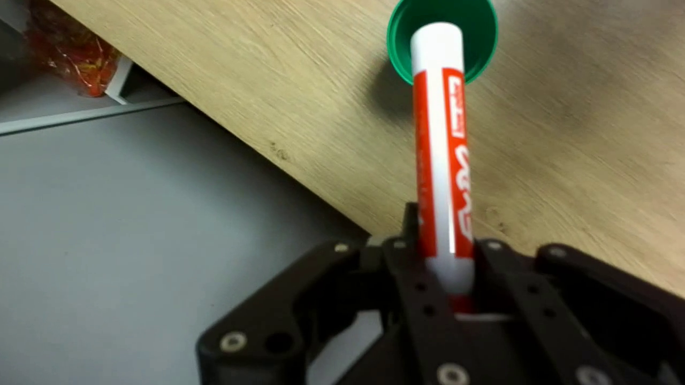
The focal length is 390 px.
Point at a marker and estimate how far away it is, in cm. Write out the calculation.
Pixel: (443, 174)
Endpoints: (417, 168), (468, 166)
Size in the image = √((468 − 417)² + (168 − 166)²) = 51 px
Actual size ≈ 1.7 cm
Depth = focal length × actual size / size in the image = 390 × 1.7 / 51 = 13.0 cm
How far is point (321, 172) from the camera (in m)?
0.416
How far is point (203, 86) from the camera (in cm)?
40.8
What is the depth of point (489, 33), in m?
0.257
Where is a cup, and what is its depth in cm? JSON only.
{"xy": [481, 17], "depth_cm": 26.0}
